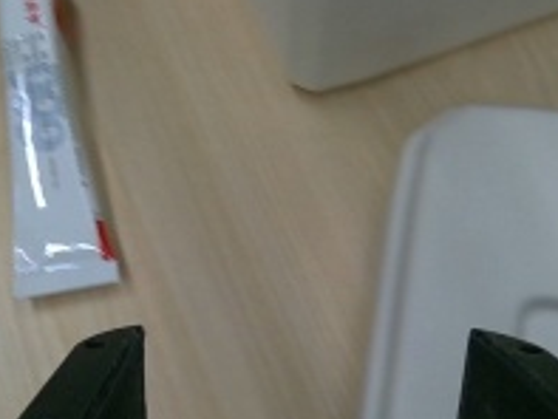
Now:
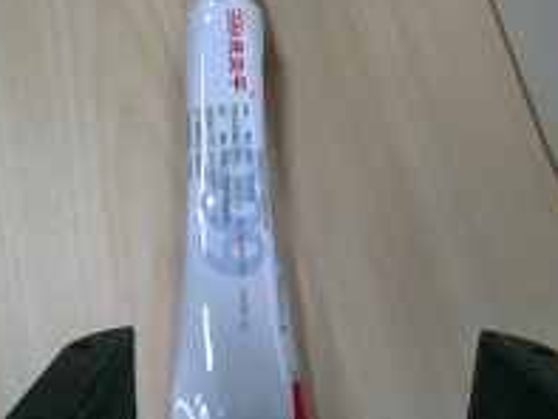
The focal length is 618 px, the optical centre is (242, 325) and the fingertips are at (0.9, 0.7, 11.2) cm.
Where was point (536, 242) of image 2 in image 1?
[268, 110]
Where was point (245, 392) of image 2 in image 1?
[62, 230]
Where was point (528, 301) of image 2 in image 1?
[266, 154]
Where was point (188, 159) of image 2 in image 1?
[5, 77]
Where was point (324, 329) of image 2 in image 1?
[123, 189]
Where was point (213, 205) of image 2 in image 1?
[25, 105]
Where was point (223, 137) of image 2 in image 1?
[26, 57]
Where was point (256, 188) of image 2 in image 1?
[53, 89]
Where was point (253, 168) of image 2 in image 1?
[50, 76]
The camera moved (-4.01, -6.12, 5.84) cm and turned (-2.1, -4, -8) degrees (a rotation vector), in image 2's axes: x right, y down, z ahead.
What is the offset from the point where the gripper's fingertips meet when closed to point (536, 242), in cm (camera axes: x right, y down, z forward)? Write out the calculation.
Match in image 1: (268, 110)
Lens distortion: small
With the camera's turn undone = (268, 110) rotated by (2.1, 4, 8) degrees = (344, 92)
Disparity in x = 344 - 536 = -192 px
Pixels from centre = 344 - 242 = 102 px
Depth = (focal length * move right - pixels from centre * move ahead) / disparity = (618 * (-4.01) - 102 * 5.84) / (-192) = (-2478.18 - 595.68) / (-192) = -3073.86 / (-192) = 16.0 cm
Right of the camera = (x - centre x) * depth / focal length = (536 - 242) * 16.0 / 618 = 7.6 cm
Down from the camera = (y - centre y) * depth / focal length = (242 - 325) * 16.0 / 618 = -2.1 cm
Offset = (right, down, depth) - fingertips = (7.6, -2.1, 16.0) - (0.9, 0.7, 11.2) = (6.7, -2.8, 4.8) cm
Between the fingers? no
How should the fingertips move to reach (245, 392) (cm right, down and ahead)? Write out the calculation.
Match in image 1: (62, 230)
Lens distortion: small
With the camera's turn undone = (62, 230) rotated by (2.1, 4, 8) degrees = (123, 188)
Disparity in y = 188 - 392 = -204 px
Pixels from centre = 188 - 325 = -137 px
Depth = (focal length * move down - pixels from centre * move ahead) / disparity = (618 * (-6.12) - (-137) * 5.84) / (-204) = (-3782.16 - (-800.08)) / (-204) = -2982.08 / (-204) = 14.6 cm
Right of the camera = (x - centre x) * depth / focal length = (245 - 242) * 14.6 / 618 = 0.1 cm
Down from the camera = (y - centre y) * depth / focal length = (392 - 325) * 14.6 / 618 = 1.6 cm
Offset = (right, down, depth) - fingertips = (0.1, 1.6, 14.6) - (0.9, 0.7, 11.2) = (-0.8, 0.9, 3.4) cm
Between the fingers? no
